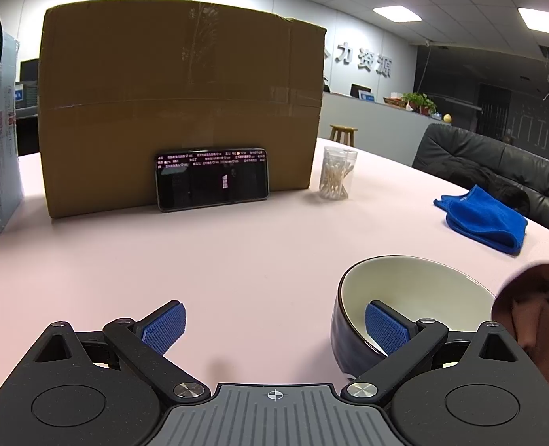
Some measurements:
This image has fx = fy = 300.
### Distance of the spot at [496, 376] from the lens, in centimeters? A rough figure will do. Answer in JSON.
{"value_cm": 5}

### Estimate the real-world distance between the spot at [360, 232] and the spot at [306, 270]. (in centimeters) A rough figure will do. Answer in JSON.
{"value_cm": 13}

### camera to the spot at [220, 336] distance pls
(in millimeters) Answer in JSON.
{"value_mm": 184}

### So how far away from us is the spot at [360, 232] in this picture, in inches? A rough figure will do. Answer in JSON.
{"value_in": 14}

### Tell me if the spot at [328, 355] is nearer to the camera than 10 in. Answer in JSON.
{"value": true}

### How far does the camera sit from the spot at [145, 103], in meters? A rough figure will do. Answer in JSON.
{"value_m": 0.33}

